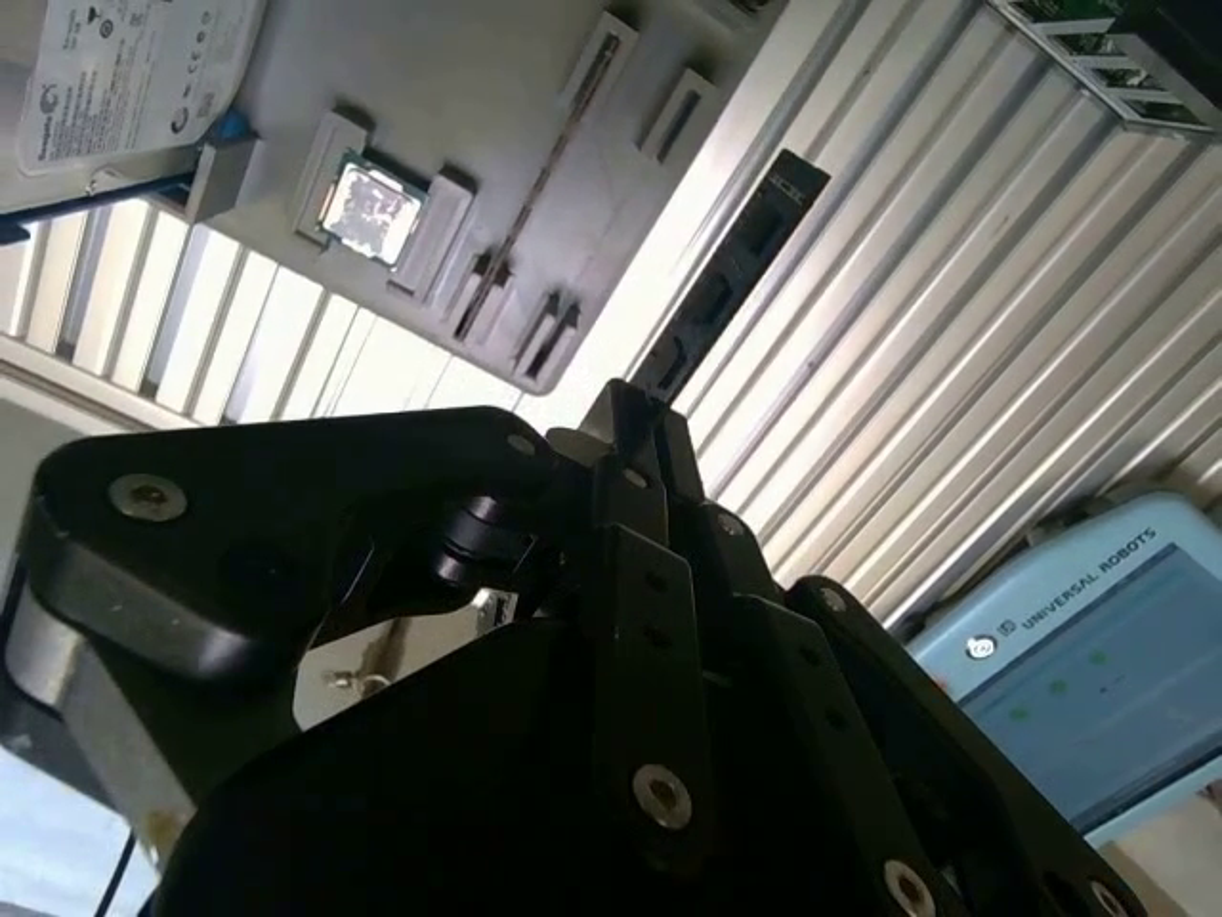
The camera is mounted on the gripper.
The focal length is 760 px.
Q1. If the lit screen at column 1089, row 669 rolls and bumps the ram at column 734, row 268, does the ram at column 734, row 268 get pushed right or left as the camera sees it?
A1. left

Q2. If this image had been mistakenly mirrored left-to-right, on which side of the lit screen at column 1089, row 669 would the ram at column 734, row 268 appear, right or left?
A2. right

